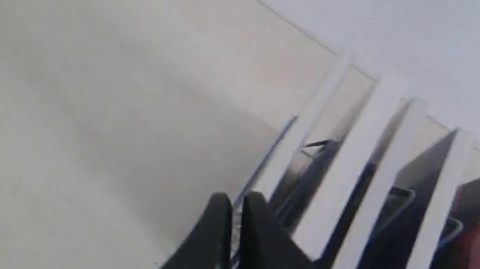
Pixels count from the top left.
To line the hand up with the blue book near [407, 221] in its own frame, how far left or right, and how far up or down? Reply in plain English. Go 112 millimetres to the right and 85 millimetres down.
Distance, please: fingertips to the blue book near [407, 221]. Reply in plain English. Close to 185 millimetres.
